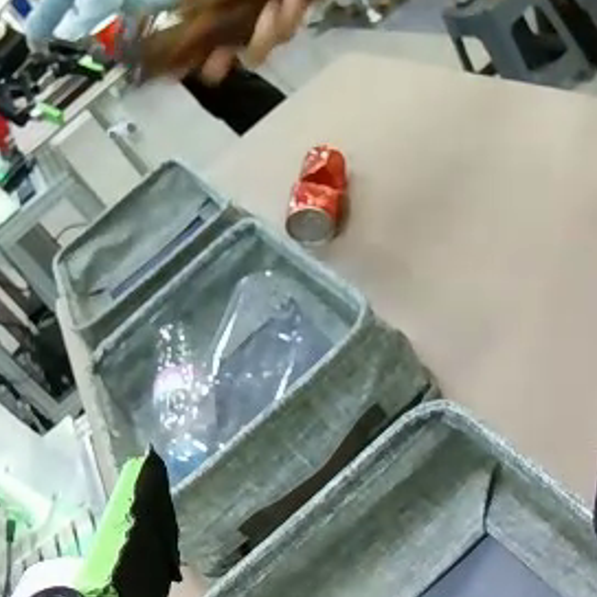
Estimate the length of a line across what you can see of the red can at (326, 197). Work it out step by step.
Real size ≈ 5.7 cm
Endpoints: (292, 189), (345, 202)
Size in the image = √((345 - 292)² + (202 - 189)²) = 55 px
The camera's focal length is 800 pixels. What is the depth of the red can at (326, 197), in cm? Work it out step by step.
Distance from the camera = focal length · real size / size in the image = 800 · 5.7 / 55 = 82.9 cm
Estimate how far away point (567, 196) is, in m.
0.610
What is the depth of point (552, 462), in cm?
43.7
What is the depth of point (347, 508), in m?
0.432
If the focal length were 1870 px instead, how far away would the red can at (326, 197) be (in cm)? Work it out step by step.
Distance from the camera = focal length · real size / size in the image = 1870 · 5.7 / 55 = 193.8 cm
